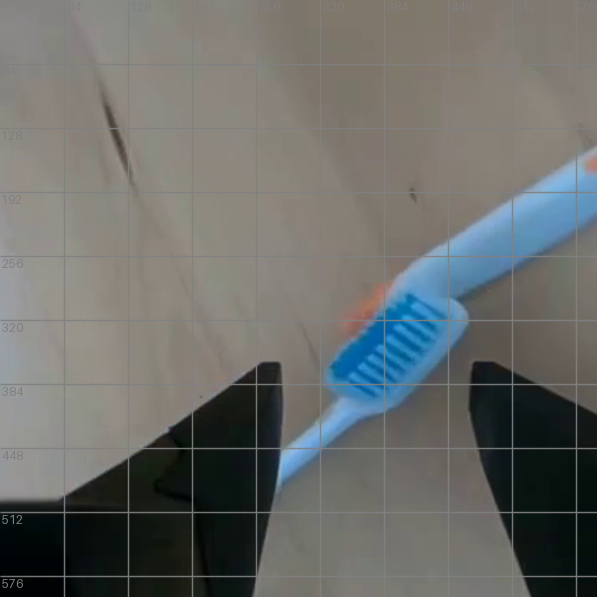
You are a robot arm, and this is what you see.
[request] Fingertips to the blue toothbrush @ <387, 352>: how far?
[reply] 0.7 cm
